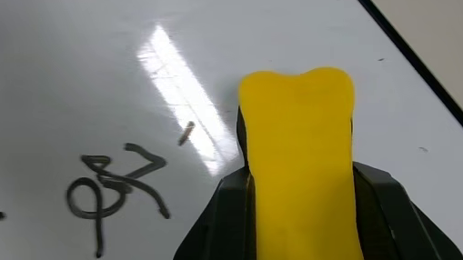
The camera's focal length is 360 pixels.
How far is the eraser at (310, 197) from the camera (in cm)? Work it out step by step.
Physical size: about 2.4 cm
Endpoints: (254, 201), (355, 194)
Apparent size = sqrt((355 - 254)^2 + (201 - 194)^2) = 101 px
Depth = focal length * physical size / apparent size = 360 * 2.4 / 101 = 8.6 cm
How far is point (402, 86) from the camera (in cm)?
12.0
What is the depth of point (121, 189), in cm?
10.2
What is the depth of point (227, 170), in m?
0.108
